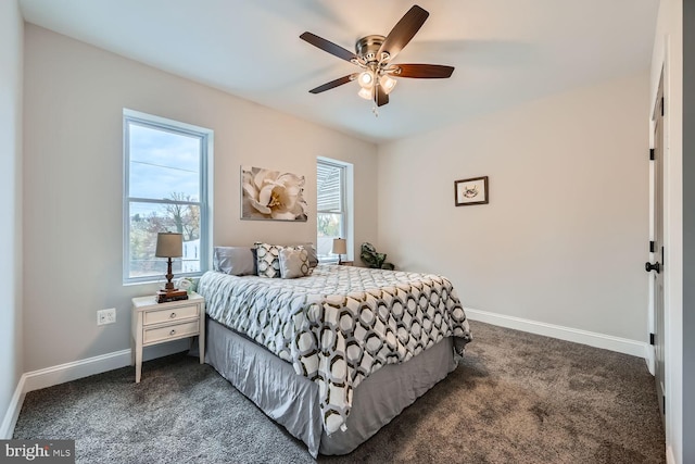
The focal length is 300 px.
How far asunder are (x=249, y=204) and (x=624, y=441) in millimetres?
3395

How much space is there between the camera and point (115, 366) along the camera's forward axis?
2.45 meters

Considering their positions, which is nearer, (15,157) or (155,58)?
(15,157)

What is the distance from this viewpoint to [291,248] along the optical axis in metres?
3.01

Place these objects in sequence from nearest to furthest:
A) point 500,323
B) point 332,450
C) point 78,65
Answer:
point 332,450
point 78,65
point 500,323

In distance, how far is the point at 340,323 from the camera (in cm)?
157

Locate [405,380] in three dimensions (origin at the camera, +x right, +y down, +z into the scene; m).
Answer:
(0.37, 0.96, 1.92)

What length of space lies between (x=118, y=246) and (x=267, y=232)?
4.60ft

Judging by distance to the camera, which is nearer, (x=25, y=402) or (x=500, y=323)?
(x=25, y=402)

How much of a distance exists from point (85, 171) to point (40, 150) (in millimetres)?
268

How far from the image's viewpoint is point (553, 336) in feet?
10.4

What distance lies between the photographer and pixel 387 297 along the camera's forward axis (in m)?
1.87

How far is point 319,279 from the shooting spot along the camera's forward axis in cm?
251

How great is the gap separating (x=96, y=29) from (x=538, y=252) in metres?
4.44

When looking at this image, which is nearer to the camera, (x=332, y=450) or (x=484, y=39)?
(x=332, y=450)

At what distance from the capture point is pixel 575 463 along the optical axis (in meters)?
1.44

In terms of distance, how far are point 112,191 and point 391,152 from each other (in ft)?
11.8

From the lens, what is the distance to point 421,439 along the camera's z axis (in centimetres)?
162

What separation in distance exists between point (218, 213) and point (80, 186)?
3.53ft

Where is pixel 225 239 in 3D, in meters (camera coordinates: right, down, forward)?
(-1.28, 0.08, 3.13)

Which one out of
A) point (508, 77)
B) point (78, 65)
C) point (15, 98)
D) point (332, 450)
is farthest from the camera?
point (508, 77)

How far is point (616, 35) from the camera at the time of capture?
2.20 m

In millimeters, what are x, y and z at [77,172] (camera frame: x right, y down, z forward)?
(-2080, -460, 2303)
